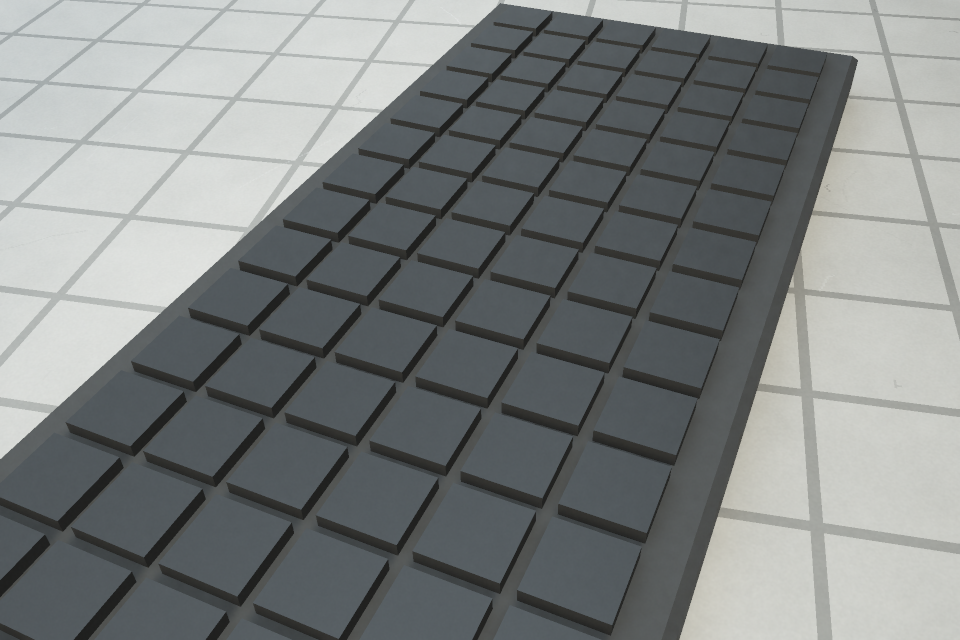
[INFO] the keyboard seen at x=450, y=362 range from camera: 191 mm
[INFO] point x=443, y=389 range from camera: 187 mm
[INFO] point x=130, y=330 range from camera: 227 mm
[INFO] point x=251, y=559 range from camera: 155 mm
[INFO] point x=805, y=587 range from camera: 168 mm
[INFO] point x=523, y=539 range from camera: 158 mm
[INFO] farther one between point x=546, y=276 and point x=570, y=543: point x=546, y=276
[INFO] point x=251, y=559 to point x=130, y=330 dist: 94 mm
